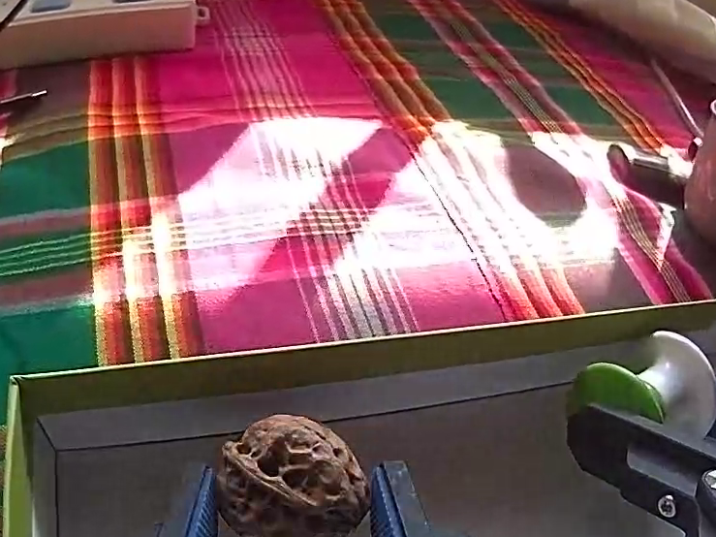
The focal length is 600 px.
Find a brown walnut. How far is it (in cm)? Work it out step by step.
Position in the image: (290, 484)
Endpoints: (240, 535), (338, 436)
Span in pixels = sqrt((338 - 240)^2 + (535 - 436)^2) = 139 px
Actual span: about 2.7 cm
Distance from the camera = focal length * actual span / span in pixels = 600 * 2.7 / 139 = 11.7 cm
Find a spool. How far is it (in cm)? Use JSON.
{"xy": [671, 388], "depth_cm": 13.1}
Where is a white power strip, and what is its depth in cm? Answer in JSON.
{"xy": [134, 7], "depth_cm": 24.0}
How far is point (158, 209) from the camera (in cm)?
19.3
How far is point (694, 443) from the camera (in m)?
0.11
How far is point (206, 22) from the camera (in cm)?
28.2
